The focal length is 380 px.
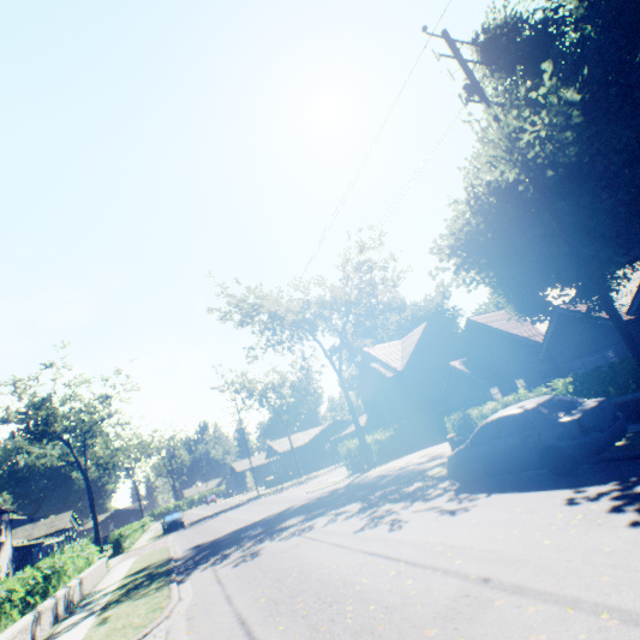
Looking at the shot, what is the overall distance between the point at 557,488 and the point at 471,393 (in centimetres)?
2167

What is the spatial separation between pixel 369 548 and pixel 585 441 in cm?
516

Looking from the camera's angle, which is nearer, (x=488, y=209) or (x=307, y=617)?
(x=307, y=617)

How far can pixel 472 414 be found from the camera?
17042 millimetres

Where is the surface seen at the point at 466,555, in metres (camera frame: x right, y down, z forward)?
(2.35, 3.73, 6.03)

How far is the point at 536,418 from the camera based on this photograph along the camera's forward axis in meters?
8.85

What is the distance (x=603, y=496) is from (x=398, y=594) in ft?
12.7

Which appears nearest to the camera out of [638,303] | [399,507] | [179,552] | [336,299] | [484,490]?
[484,490]

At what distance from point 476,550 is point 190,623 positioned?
580cm

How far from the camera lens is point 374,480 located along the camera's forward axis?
19812mm

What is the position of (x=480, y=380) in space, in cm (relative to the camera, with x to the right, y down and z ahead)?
(1137, 420, 2638)

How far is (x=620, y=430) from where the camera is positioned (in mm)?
8248

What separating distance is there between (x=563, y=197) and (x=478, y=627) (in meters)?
10.8

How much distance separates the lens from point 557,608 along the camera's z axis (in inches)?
151

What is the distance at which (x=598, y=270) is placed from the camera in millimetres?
12167

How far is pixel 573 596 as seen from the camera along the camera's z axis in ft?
12.9

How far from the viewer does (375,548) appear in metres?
8.23

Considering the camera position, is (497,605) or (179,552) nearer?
(497,605)

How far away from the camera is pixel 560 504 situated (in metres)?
6.67

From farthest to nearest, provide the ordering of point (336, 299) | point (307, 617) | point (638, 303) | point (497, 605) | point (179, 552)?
point (336, 299), point (179, 552), point (638, 303), point (307, 617), point (497, 605)

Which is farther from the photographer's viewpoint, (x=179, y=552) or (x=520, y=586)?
(x=179, y=552)

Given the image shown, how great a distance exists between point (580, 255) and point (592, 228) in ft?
8.99

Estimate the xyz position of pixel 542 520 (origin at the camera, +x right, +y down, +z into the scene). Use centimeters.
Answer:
(373, 335, 627)
